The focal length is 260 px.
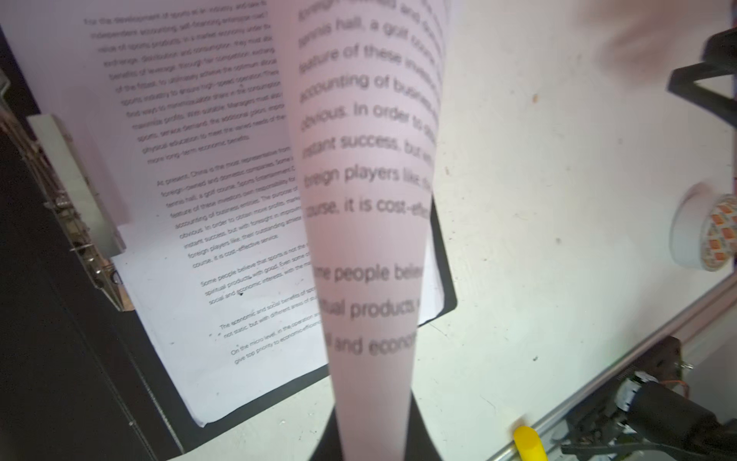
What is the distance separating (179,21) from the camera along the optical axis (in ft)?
0.500

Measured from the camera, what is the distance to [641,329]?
33.2 centimetres

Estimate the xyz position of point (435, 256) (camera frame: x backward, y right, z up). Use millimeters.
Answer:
(-225, 56, -24)

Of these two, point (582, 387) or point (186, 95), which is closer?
point (186, 95)

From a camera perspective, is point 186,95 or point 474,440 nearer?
point 186,95

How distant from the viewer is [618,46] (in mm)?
258

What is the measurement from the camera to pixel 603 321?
1.007 ft

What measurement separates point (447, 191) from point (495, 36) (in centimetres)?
12.8

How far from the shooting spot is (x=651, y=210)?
307 millimetres

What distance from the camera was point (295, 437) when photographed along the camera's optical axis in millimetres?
209

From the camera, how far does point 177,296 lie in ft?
0.558

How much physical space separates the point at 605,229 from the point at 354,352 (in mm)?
357

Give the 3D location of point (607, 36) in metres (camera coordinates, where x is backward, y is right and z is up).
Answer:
(-0.253, 0.233, 0.174)

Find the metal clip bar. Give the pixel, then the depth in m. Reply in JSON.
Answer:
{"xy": [80, 191], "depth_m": 0.130}

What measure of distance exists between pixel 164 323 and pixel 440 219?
0.213 meters

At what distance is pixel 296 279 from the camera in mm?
191

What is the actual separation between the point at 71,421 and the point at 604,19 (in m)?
0.519

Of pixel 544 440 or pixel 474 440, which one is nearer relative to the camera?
pixel 474 440
